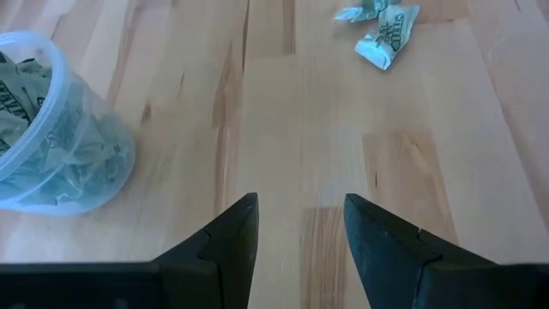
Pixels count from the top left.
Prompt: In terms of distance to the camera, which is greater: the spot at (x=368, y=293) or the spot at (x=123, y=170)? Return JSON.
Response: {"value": "spot at (x=123, y=170)"}

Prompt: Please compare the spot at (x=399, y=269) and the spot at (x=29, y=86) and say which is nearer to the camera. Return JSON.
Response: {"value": "spot at (x=399, y=269)"}

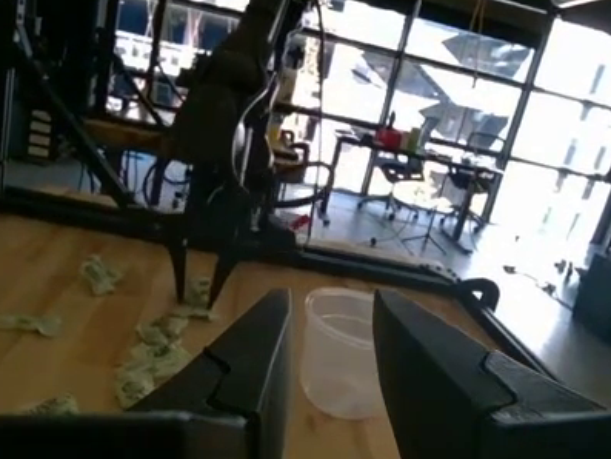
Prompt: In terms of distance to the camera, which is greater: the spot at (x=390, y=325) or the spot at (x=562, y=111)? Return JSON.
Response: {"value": "spot at (x=562, y=111)"}

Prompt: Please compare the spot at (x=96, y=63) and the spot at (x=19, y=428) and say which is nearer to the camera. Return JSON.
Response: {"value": "spot at (x=19, y=428)"}

